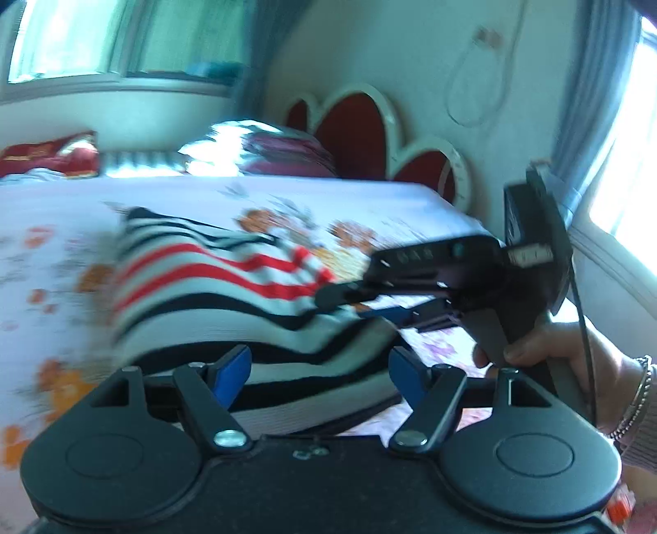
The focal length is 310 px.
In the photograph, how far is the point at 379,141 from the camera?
4.256 feet

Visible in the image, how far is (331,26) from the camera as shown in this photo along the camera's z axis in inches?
57.84

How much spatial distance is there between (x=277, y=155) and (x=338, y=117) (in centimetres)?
63.3

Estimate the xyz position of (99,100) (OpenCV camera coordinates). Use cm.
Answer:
(-126.9, -101.4, 117.0)

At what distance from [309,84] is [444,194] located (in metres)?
1.268

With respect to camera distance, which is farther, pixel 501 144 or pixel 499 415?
pixel 501 144

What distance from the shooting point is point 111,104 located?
48.54 inches

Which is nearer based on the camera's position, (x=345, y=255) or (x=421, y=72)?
(x=345, y=255)

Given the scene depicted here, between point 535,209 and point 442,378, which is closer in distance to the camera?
point 442,378

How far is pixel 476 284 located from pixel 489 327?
3.3 cm

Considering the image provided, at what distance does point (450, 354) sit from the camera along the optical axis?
338mm

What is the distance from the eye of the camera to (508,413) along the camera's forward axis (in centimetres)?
6.2

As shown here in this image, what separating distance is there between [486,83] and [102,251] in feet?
4.290

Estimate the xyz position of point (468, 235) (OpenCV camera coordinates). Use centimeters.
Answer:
(9.0, -2.6, 17.1)

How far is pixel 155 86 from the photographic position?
1.350 m

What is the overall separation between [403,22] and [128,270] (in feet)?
5.457

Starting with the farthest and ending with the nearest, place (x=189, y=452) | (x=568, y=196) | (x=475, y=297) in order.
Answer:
(x=568, y=196), (x=475, y=297), (x=189, y=452)

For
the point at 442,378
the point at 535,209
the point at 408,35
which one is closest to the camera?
the point at 442,378

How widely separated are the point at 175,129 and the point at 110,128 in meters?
0.423

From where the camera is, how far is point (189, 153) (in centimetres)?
128.0

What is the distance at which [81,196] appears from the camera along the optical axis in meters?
0.376

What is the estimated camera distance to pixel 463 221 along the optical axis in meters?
0.804

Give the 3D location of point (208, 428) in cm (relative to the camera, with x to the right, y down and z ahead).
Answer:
(-2.6, 3.5, 6.2)
